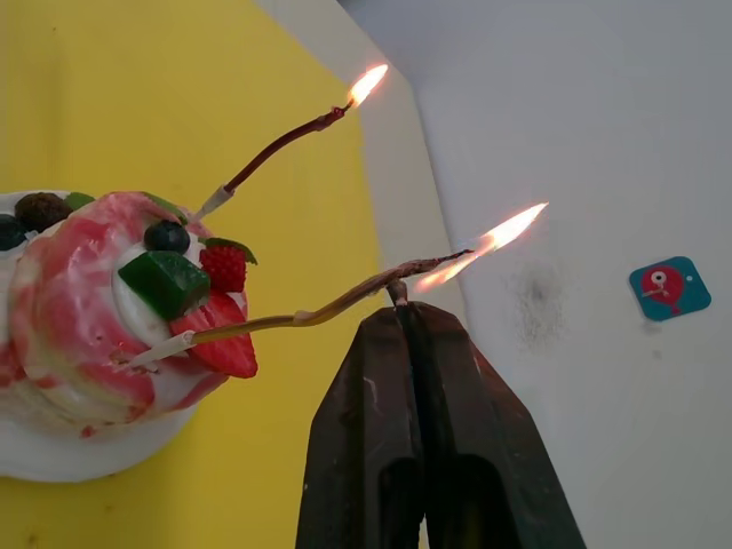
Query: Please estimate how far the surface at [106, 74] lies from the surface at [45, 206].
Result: Roughly 0.12 m in a straight line.
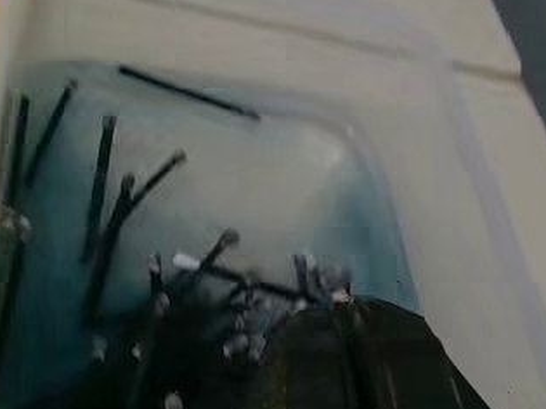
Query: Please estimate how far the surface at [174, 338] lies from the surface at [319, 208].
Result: Roughly 0.08 m in a straight line.
